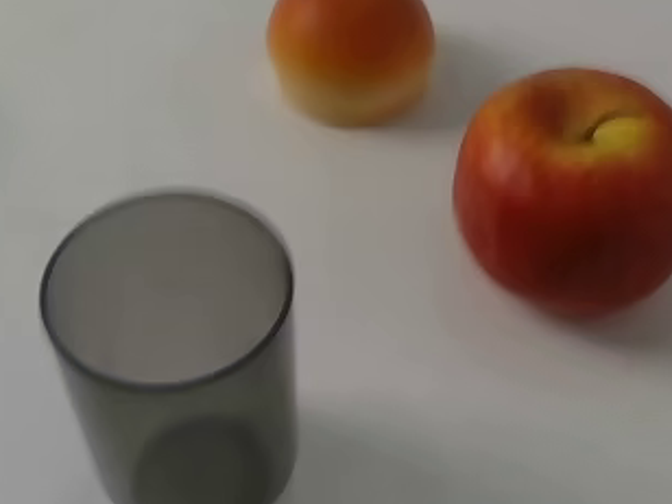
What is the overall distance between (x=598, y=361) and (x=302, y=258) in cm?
10.9

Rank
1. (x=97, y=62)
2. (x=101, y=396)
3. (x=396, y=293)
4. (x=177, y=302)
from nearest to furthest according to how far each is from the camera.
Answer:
(x=101, y=396) < (x=177, y=302) < (x=396, y=293) < (x=97, y=62)

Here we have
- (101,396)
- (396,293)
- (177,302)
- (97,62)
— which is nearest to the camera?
(101,396)

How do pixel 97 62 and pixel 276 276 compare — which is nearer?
pixel 276 276

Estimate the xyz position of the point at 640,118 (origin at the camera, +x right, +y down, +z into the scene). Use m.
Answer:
(0.097, -0.043, 0.432)

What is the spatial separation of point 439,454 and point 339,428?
3.3cm

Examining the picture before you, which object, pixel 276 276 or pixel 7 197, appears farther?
pixel 7 197

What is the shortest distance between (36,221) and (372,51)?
14.5 cm

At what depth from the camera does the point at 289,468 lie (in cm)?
41.6

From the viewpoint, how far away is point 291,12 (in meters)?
0.507

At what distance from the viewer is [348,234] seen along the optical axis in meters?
0.493

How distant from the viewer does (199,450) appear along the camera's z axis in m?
0.362

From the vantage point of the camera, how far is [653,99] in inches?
17.46

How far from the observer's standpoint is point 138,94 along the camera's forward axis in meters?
0.543

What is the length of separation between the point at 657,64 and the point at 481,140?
0.483ft

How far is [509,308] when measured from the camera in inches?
18.51

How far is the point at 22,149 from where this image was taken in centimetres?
52.3

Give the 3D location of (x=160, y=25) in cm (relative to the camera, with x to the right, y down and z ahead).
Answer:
(-7.7, -10.0, 57.2)

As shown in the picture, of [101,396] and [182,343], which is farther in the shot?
[182,343]

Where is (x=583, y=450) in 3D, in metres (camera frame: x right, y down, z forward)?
(0.078, 0.062, 0.434)

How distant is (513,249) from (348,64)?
0.375ft

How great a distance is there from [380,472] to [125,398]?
0.385 ft

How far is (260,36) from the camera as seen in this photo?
0.566 m
